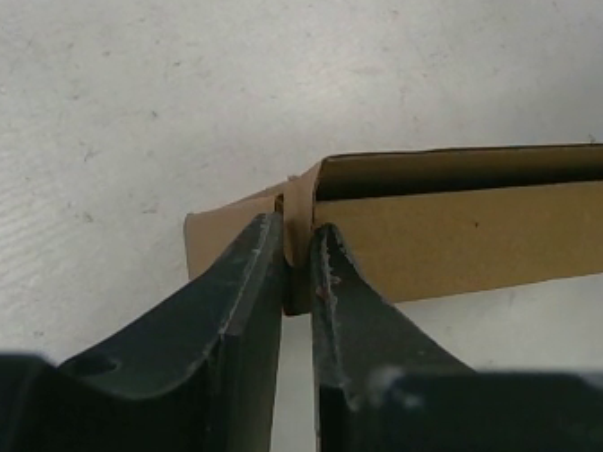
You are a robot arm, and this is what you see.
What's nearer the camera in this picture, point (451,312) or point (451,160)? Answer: point (451,160)
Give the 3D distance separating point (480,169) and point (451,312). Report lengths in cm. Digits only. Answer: 10
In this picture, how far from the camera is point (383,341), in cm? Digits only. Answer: 8
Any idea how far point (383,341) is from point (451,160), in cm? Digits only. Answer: 9
